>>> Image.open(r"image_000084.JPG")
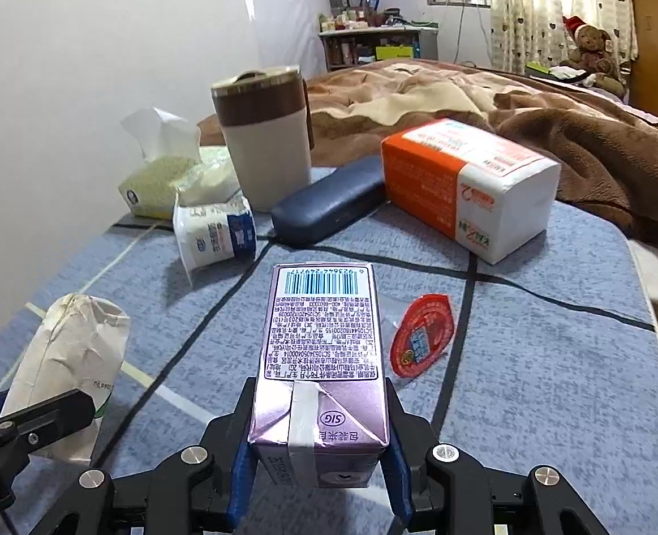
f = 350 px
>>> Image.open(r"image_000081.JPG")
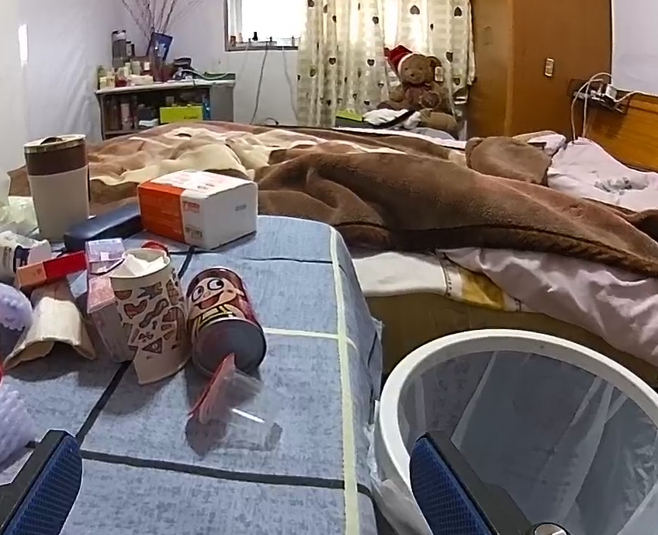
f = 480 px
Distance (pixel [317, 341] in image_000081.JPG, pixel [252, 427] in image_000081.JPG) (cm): 11
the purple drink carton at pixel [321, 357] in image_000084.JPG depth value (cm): 10
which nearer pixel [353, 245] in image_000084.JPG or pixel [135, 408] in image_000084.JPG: pixel [135, 408] in image_000084.JPG
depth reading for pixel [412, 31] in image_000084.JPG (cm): 180
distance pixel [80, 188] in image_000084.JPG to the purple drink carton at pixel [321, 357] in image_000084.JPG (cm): 132
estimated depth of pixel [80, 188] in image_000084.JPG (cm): 101
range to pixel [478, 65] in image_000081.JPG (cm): 246
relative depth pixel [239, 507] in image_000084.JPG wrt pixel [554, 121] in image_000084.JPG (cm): -42
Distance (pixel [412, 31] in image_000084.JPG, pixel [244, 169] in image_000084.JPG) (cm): 215
